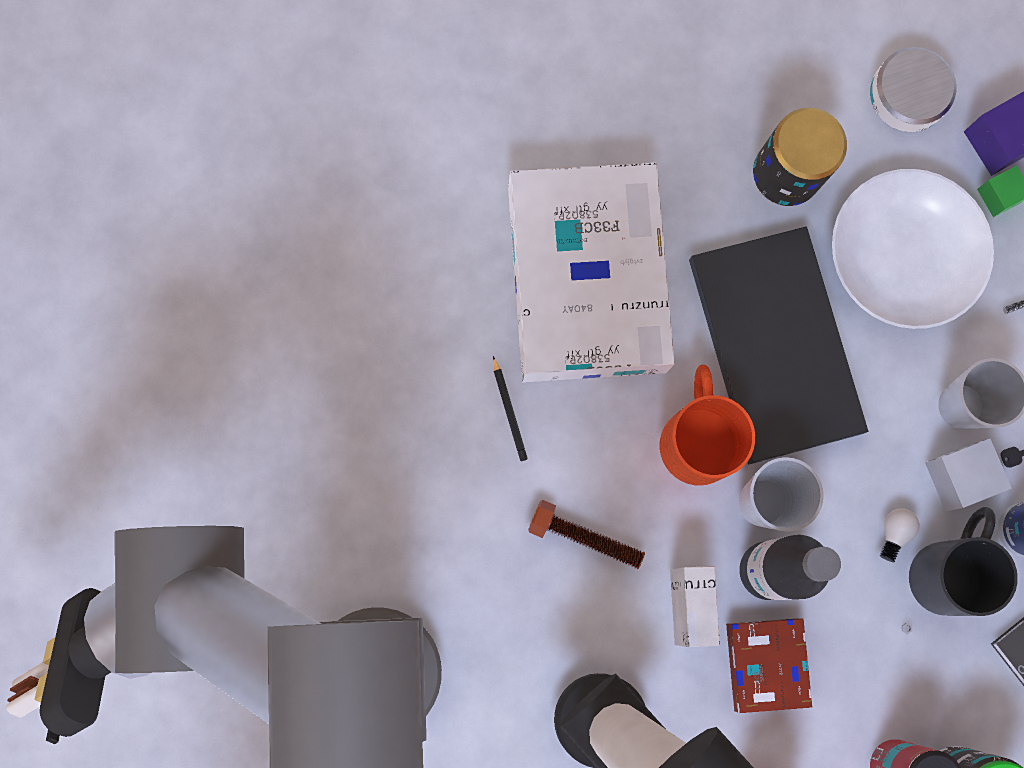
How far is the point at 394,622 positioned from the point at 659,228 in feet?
2.296

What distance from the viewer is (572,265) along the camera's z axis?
5.080 ft

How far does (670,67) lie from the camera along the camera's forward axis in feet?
5.401

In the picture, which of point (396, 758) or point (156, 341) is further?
point (156, 341)

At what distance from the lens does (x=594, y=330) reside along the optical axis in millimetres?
1540

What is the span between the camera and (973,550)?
1556 millimetres

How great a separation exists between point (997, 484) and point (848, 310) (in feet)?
0.769

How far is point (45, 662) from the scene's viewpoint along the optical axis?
1.258m

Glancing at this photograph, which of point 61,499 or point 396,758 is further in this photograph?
point 61,499

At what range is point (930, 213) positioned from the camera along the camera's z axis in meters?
1.629

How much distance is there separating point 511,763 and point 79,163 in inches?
29.88

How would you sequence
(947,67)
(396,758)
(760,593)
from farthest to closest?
(947,67) > (760,593) > (396,758)

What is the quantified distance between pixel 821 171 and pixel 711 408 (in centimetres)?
26.1

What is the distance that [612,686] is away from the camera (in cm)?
137.6

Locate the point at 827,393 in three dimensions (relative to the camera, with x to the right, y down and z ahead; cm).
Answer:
(32.4, 1.0, 157.9)

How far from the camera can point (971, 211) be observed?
161.2 cm

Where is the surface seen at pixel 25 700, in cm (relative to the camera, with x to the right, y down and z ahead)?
(-39.8, 25.9, 125.9)
